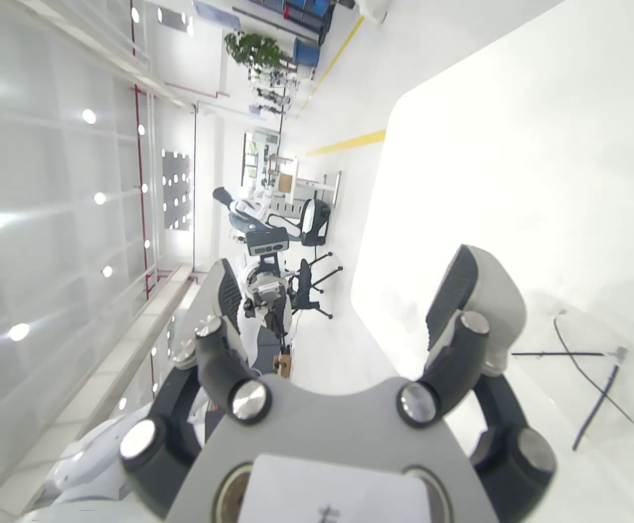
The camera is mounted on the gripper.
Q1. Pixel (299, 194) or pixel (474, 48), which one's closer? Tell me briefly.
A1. Pixel (474, 48).

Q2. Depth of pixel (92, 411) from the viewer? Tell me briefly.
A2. Roughly 3.67 meters.

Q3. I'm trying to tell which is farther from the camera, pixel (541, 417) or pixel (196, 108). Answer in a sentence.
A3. Pixel (196, 108) sits farther back.

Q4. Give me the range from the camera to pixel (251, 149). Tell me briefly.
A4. Roughly 6.31 meters from the viewpoint.

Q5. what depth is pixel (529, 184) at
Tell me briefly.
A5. Looks like 0.26 meters.

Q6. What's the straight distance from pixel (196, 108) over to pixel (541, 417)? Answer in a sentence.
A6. It comes to 7.92 meters.

